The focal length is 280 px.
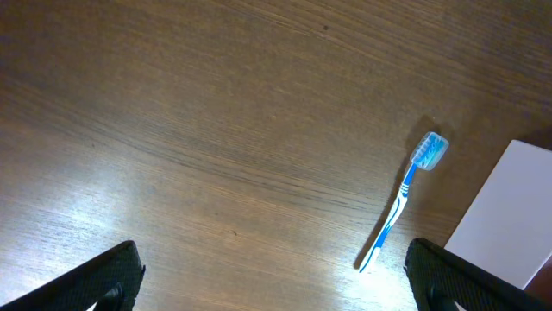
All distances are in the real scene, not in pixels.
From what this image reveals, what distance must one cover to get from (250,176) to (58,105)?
0.21 meters

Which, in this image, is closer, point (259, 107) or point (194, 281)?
point (259, 107)

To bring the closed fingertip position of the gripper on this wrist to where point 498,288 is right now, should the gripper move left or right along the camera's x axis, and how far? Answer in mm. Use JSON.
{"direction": "right", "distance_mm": 49}

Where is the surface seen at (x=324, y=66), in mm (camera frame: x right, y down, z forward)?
(45, -85, 268)

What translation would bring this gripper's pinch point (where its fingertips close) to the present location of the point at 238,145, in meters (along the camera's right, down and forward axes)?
(-0.040, -0.045, 0.200)

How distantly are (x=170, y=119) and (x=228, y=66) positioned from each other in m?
0.08

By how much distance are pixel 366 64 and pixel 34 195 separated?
1.294 feet

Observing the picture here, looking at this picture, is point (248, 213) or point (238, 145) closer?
point (238, 145)

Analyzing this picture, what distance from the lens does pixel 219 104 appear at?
0.28 m

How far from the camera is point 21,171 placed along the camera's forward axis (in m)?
0.31

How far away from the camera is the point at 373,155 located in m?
0.29

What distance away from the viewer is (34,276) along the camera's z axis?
359 millimetres

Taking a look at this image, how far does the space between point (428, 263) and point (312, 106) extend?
0.21 meters

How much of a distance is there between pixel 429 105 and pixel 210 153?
229 mm

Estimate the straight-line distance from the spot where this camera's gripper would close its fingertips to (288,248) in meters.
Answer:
0.25

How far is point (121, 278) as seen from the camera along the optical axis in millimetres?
83

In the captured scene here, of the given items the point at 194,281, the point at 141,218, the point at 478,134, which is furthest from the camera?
the point at 194,281

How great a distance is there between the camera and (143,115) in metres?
0.29

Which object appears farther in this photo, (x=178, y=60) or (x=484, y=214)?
(x=484, y=214)

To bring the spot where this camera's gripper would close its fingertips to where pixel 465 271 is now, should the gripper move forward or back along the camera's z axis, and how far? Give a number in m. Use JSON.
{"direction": "back", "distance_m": 0.026}

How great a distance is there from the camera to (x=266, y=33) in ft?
0.85

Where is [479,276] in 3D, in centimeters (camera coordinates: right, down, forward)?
(4.9, 2.9, 6.6)

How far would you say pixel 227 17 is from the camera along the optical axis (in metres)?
0.26

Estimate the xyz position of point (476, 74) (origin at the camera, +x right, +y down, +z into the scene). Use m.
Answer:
(0.191, -0.078, 0.266)

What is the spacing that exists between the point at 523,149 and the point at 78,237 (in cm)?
49.8

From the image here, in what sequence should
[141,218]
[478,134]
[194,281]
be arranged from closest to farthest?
[478,134], [141,218], [194,281]

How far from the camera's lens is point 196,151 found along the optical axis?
0.30 metres
